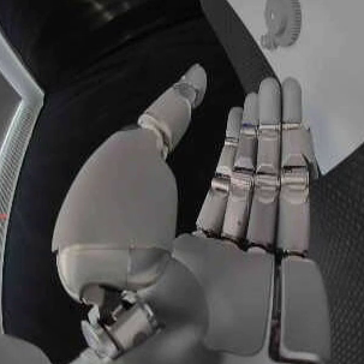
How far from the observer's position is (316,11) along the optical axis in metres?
0.079

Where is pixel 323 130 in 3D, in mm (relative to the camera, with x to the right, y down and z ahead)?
(154, -37, 130)

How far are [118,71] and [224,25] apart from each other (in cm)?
140.8

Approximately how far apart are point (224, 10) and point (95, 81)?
1624mm

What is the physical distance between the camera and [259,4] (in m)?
0.161

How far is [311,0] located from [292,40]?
4.7cm

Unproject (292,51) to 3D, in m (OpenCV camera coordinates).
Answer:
(0.136, -0.121, 0.139)

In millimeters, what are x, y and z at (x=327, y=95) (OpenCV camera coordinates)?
(145, -61, 110)

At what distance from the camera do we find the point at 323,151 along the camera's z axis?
13.9 cm

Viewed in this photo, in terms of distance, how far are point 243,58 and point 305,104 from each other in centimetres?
24.6

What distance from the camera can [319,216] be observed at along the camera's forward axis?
0.600 ft

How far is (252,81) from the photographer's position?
1.046 ft

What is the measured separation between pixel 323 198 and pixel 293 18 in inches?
7.10

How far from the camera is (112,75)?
4.676ft

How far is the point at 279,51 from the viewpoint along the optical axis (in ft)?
0.548

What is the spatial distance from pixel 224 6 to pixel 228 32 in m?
0.064

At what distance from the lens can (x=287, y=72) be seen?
167 mm

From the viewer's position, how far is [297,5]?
95 millimetres
